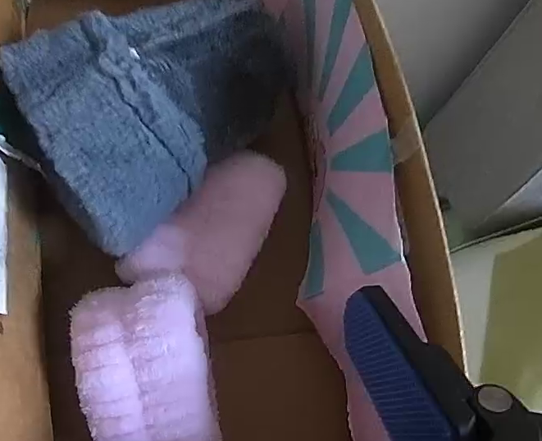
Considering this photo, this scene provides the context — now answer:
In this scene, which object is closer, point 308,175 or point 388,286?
point 388,286

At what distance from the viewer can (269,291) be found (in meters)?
0.211

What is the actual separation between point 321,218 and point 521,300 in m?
0.226

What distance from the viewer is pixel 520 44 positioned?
1.047 ft

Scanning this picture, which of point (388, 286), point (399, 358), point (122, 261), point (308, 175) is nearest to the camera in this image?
point (399, 358)

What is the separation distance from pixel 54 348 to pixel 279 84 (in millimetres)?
144

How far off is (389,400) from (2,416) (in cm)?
12.5

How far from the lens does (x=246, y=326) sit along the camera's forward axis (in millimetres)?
206

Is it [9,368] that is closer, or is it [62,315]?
[9,368]

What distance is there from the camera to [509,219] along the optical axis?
39.7cm

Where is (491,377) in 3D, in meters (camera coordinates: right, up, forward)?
(0.166, -0.116, 0.332)

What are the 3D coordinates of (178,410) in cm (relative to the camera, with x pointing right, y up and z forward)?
(-3.0, -6.8, 16.7)

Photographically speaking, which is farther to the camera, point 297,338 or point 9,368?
point 297,338

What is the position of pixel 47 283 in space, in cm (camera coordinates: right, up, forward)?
(-9.2, -2.9, 19.5)

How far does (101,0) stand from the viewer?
23.9 cm

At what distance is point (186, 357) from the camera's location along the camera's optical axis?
169 millimetres

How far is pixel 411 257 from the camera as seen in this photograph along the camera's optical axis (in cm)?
14.5

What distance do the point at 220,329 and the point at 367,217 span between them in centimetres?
8.0

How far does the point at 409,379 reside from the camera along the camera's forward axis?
89 mm

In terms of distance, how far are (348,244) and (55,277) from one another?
0.120 meters

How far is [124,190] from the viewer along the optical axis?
0.162 meters

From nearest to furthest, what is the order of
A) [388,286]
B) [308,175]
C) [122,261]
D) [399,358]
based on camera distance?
[399,358], [388,286], [122,261], [308,175]

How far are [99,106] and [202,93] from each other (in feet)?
0.130
